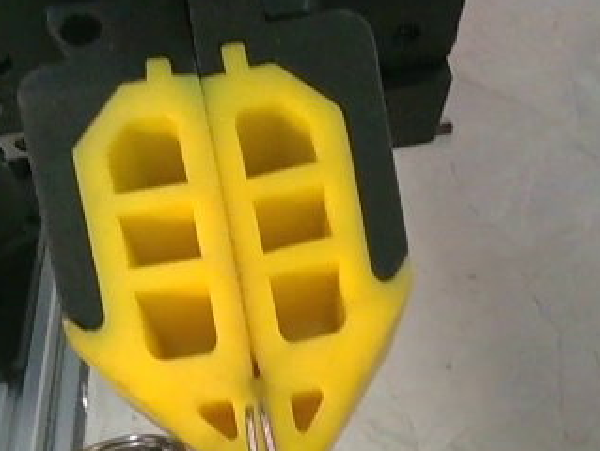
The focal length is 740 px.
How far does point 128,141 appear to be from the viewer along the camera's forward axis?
10.6 centimetres

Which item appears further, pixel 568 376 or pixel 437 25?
pixel 568 376

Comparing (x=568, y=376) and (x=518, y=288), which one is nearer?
(x=568, y=376)

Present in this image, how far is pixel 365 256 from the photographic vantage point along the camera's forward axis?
10.5 cm

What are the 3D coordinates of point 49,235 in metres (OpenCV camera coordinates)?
(-0.035, 0.002, 0.104)

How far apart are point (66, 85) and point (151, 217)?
0.023 m

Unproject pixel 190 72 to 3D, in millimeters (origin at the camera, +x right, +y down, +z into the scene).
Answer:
(-16, -22, 111)

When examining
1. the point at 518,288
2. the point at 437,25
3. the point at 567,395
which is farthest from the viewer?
the point at 518,288

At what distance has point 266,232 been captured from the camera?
0.353 ft

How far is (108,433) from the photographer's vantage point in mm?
334

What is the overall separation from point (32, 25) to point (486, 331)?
0.291 metres

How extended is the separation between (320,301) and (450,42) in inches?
2.74

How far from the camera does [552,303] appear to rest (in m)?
0.376

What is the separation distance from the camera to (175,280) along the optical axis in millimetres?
102

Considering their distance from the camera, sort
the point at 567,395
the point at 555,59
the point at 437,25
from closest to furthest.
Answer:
the point at 437,25, the point at 567,395, the point at 555,59

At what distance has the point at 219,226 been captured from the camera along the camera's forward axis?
103 millimetres

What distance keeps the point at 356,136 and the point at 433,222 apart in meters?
0.323

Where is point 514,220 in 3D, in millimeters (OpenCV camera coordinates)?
(121, -2, 421)

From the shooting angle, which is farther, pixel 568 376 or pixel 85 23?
pixel 568 376

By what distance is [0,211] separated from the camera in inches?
15.17

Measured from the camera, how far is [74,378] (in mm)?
360

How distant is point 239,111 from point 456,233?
0.325 metres
